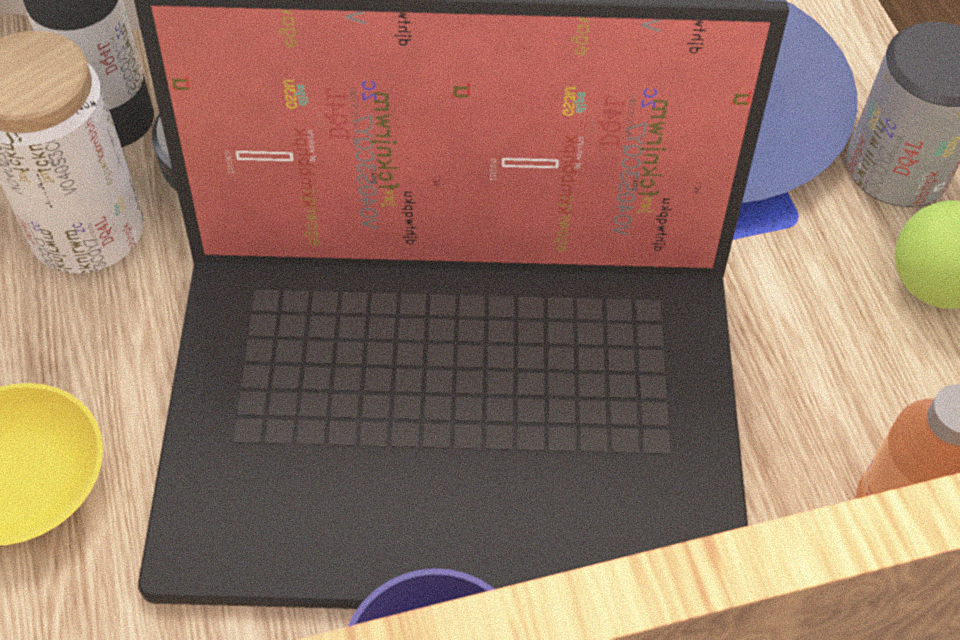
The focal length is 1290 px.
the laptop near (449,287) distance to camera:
0.839 m
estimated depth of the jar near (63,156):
0.757 m
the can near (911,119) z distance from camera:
0.826 m
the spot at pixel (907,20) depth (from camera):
1.458 m
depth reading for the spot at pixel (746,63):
0.711 m
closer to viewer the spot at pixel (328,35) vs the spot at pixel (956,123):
the spot at pixel (328,35)
